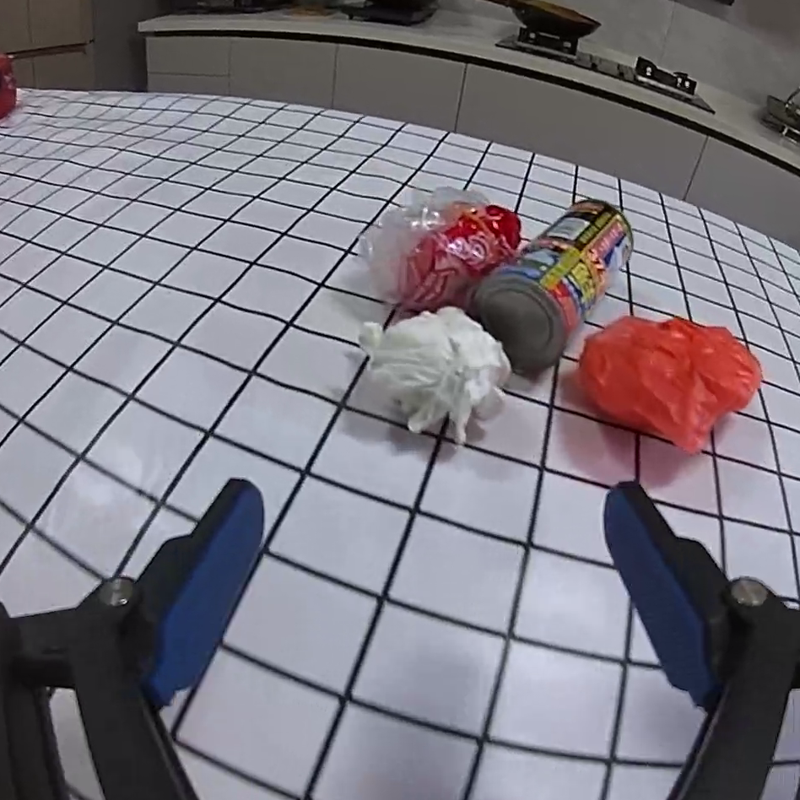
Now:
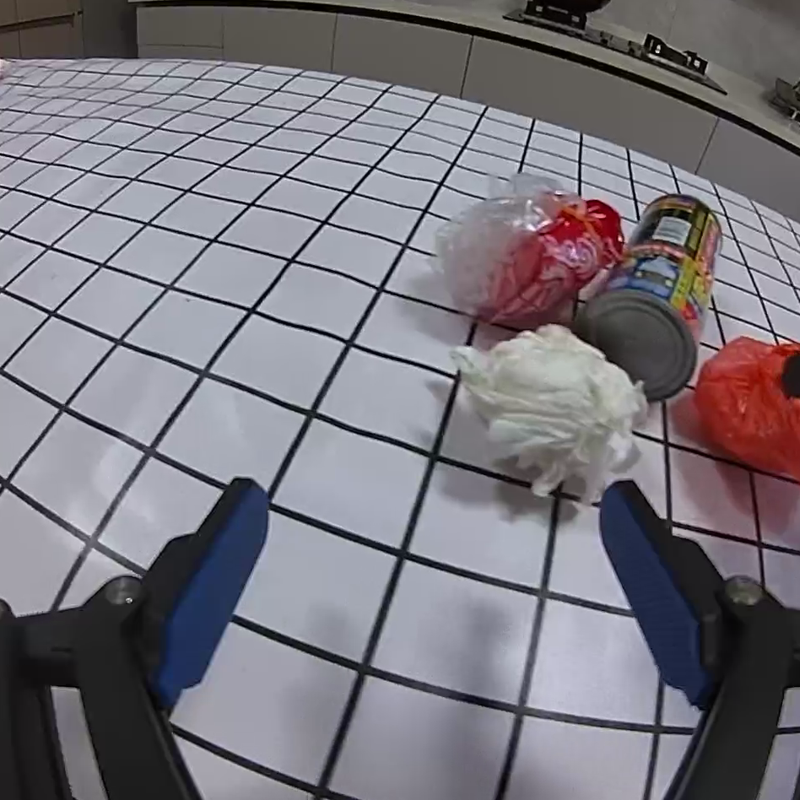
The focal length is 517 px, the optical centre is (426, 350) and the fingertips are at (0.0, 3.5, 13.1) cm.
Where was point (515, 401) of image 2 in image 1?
[391, 354]
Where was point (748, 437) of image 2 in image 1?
[615, 397]
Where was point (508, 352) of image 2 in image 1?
[402, 324]
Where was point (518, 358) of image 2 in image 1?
[404, 326]
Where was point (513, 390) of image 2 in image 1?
[391, 346]
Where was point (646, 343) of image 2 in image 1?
[526, 319]
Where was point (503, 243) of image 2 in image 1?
[404, 241]
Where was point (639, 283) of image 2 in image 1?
[516, 268]
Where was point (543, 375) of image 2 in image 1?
[414, 334]
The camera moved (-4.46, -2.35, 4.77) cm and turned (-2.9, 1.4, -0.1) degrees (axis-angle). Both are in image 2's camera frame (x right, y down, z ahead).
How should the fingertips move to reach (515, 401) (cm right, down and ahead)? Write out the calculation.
Same point in image 1: (391, 354)
Lens distortion: small
Corrected for the turn = (391, 354) rotated by (2.9, -1.4, 0.1) degrees = (378, 328)
Disparity in x = 378 − 515 = -137 px
Pixels from centre = 378 − 426 = -48 px
Depth = (focal length × move right − pixels from centre × move ahead) ÷ disparity = (517 × (-4.46) − (-48) × 4.77) ÷ (-137) = (-2305.82 − (-228.96)) ÷ (-137) = -2076.86 ÷ (-137) = 15.2 cm
Right of the camera = (x − centre x) × depth ÷ focal length = (515 − 426) × 15.2 ÷ 517 = 2.6 cm
Down from the camera = (y − centre y) × depth ÷ focal length = (401 − 350) × 15.2 ÷ 517 = 1.5 cm
Offset = (right, down, depth) − fingertips = (2.6, 1.5, 15.2) − (0.0, 3.5, 13.1) = (2.6, -2.0, 2.1) cm
Between the fingers? no
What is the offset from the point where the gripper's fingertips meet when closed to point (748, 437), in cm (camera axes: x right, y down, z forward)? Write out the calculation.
Same point in image 1: (615, 397)
Lens distortion: too large to triangulate
Depth ≈ 17.2 cm
Right of the camera ≈ 12.6 cm
Down from the camera ≈ 3.4 cm
Offset = (right, down, depth) − fingertips = (12.6, 3.4, 17.2) − (0.0, 3.5, 13.1) = (12.6, -0.1, 4.1) cm
Between the fingers? no
